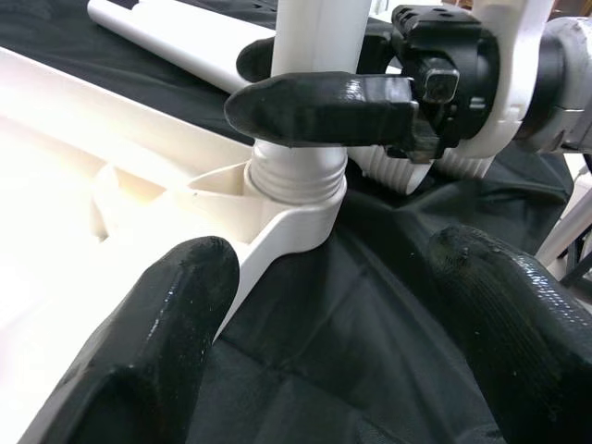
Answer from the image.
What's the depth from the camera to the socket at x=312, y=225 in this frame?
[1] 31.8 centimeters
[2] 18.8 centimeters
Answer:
2
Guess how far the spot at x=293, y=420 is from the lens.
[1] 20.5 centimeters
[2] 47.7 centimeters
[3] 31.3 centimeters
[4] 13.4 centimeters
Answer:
4
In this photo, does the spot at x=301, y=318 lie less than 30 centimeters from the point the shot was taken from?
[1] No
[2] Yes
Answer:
2
